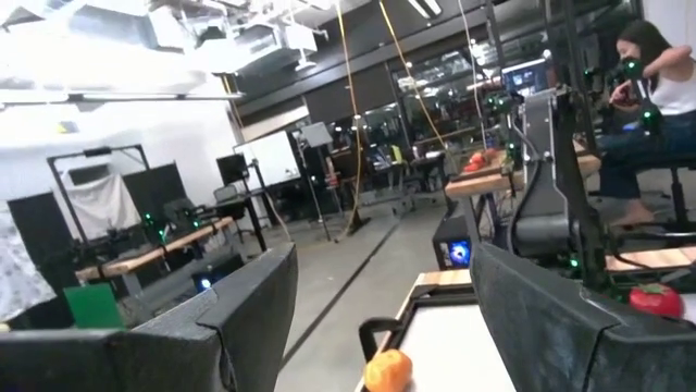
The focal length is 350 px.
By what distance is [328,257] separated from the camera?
14.118 feet

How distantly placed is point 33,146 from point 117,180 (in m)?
0.851

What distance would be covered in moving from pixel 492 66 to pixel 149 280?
4617mm

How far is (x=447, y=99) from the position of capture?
4.759m

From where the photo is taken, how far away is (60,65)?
3586mm

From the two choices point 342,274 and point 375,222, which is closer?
point 342,274

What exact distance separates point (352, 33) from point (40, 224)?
14.597 feet

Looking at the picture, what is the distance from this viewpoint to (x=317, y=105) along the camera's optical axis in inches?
212.82

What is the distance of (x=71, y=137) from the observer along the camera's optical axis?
13.040ft

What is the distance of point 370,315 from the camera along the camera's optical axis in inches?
105.79

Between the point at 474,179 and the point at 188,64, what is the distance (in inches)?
165.39

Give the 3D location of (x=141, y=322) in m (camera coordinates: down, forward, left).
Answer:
(1.109, 3.142, 1.889)

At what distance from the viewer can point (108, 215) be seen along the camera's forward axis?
3813 mm

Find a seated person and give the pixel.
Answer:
(663,82)

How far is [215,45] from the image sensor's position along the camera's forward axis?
4501 mm

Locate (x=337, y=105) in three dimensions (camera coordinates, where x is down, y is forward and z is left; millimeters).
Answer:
(-1422, 5305, 211)

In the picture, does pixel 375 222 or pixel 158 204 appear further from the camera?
pixel 375 222
